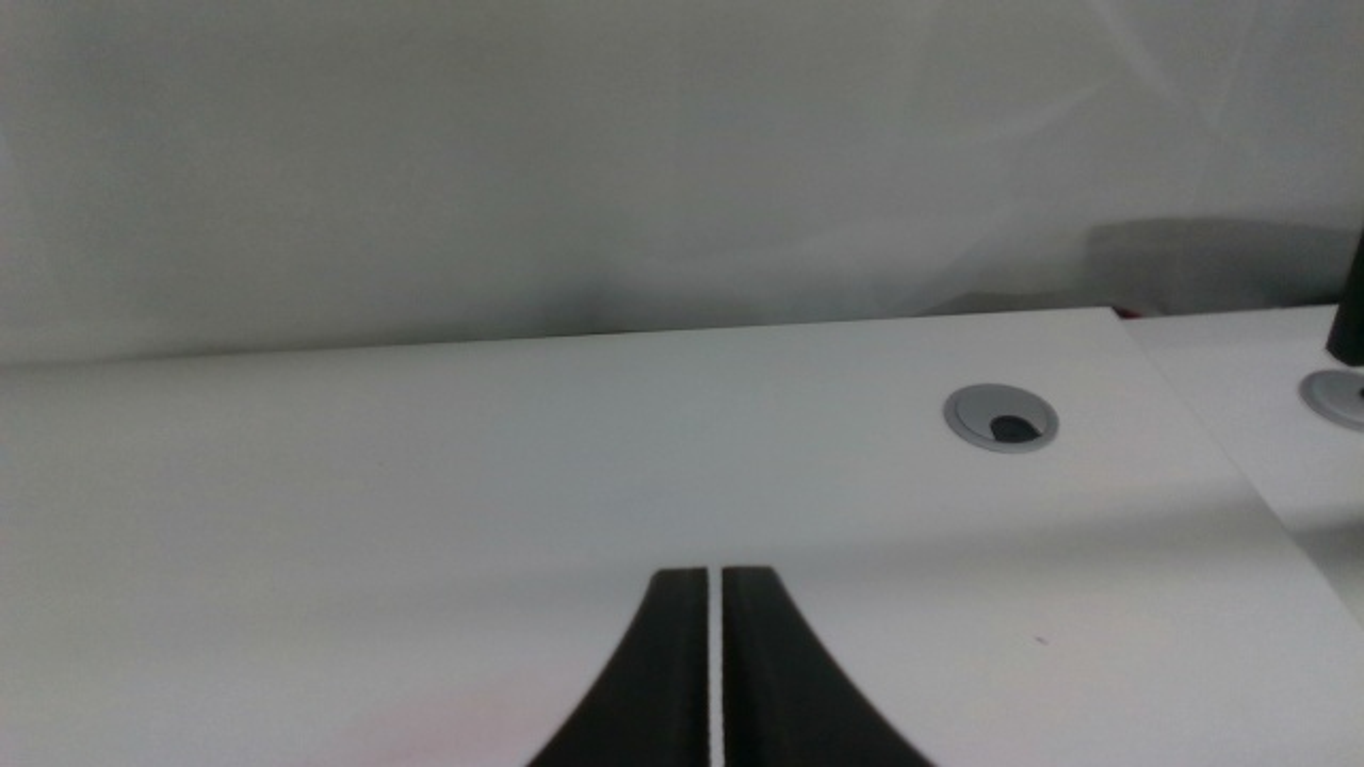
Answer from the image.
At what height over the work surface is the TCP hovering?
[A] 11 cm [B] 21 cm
B
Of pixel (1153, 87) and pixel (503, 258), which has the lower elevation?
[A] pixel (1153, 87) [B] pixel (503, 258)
B
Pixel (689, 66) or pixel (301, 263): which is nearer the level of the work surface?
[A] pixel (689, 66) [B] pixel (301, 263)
B
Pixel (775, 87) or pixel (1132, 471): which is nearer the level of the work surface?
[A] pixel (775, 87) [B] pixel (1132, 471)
B
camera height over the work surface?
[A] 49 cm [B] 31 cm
B
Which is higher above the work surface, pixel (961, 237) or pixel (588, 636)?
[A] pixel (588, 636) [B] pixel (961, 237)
B
